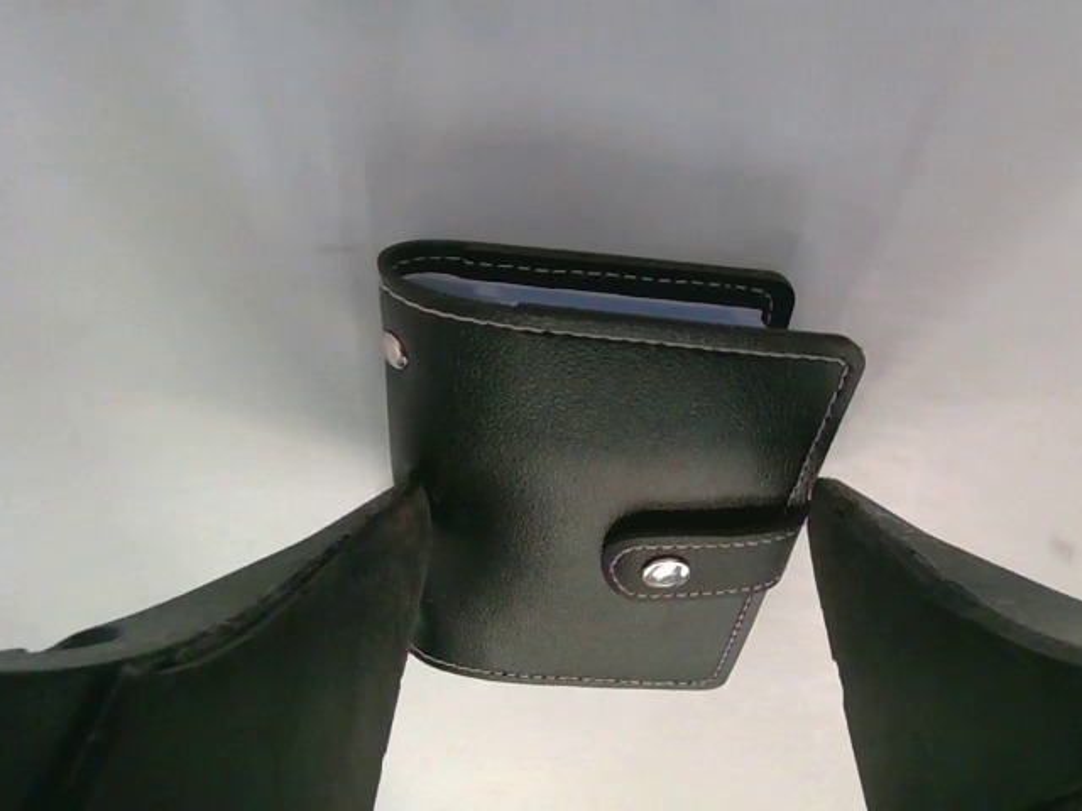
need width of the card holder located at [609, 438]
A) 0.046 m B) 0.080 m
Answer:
B
